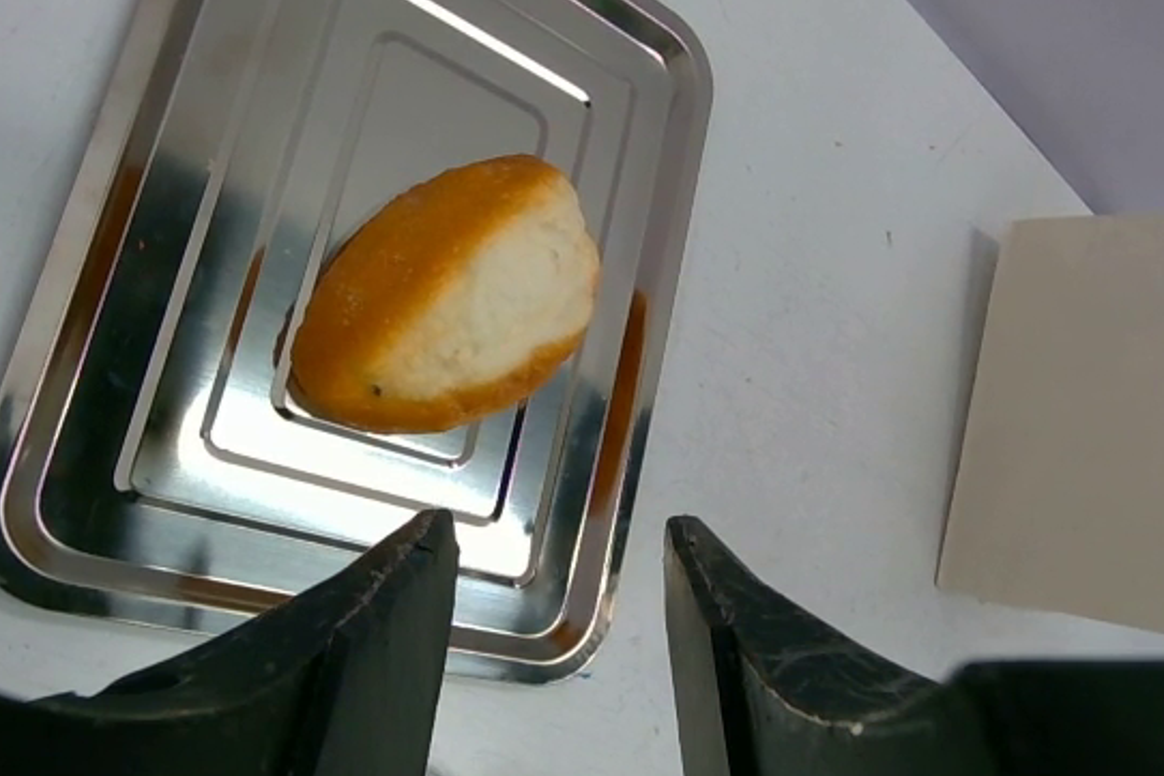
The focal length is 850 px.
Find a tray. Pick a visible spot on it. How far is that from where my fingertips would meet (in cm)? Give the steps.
Where the fingertips would meet: pixel (556, 533), depth: about 14.9 cm
Tray: pixel (314, 63), depth: about 35.2 cm
Forward = object depth - fingertip depth = 35.2 - 14.9 = 20.3 cm
Right of the fingertips: about -10.9 cm
Down from the fingertips: about -17.4 cm
Distance = sqrt(forward^2 + right^2 + down^2) = sqrt(20.3^2 + (-10.9)^2 + (-17.4)^2) = 28.9 cm
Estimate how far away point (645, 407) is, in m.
0.42
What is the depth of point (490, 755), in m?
0.37
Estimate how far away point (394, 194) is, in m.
0.37
